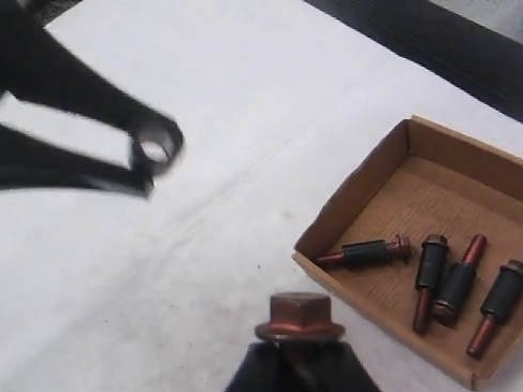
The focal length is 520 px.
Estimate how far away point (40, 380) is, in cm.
44.0
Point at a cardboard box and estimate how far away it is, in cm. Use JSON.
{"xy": [430, 179], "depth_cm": 43.2}
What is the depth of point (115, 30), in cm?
64.4
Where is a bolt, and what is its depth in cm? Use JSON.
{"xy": [506, 292], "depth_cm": 35.4}
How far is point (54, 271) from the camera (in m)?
0.492
